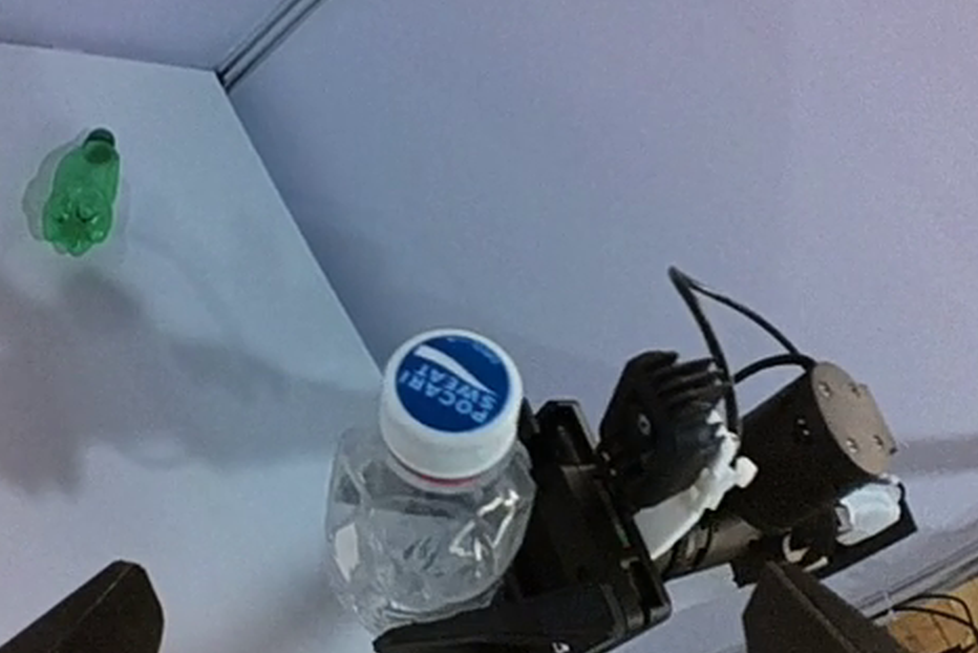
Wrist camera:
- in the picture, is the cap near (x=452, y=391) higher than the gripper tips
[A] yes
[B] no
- [A]
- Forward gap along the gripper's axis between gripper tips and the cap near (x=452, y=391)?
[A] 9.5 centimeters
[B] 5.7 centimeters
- [B]
